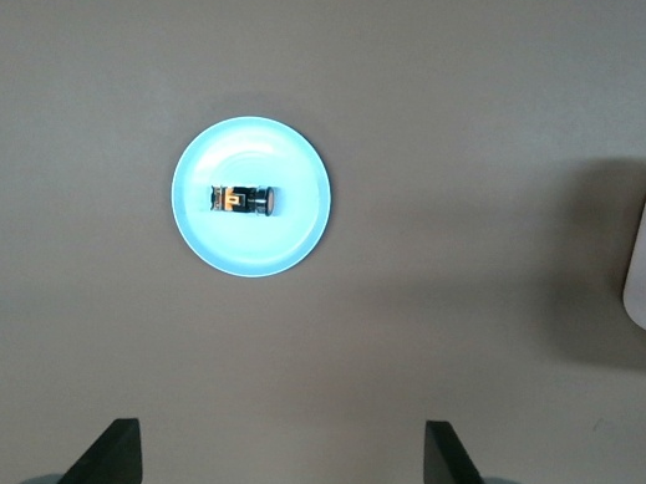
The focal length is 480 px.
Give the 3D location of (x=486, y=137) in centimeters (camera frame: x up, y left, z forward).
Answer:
(12.1, -19.0, 57.2)

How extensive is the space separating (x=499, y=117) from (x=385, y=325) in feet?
0.923

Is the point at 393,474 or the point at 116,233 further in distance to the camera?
the point at 393,474

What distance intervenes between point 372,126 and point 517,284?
0.858ft

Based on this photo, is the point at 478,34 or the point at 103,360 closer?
the point at 478,34

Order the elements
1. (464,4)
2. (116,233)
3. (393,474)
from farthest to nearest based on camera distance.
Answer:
1. (393,474)
2. (116,233)
3. (464,4)

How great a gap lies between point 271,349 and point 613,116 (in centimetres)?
49.1

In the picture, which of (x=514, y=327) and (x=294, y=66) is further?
(x=514, y=327)

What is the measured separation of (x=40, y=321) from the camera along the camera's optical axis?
0.607m

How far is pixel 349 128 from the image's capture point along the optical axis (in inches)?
22.49

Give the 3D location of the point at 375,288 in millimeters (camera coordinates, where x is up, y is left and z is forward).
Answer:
(-57, -64, 598)

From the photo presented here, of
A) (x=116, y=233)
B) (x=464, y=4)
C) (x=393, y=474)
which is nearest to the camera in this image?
(x=464, y=4)

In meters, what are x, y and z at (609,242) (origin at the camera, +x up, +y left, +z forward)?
(0.000, -0.346, 0.588)

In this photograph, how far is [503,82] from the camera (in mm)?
563

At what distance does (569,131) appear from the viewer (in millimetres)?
570

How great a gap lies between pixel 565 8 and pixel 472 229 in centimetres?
26.4

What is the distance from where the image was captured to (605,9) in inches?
21.71

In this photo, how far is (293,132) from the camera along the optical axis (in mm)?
558

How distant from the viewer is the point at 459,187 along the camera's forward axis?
58.0 cm

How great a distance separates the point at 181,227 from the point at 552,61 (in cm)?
46.7

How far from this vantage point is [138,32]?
0.557 meters

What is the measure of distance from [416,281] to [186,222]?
0.289 m

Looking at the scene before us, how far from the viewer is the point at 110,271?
597mm
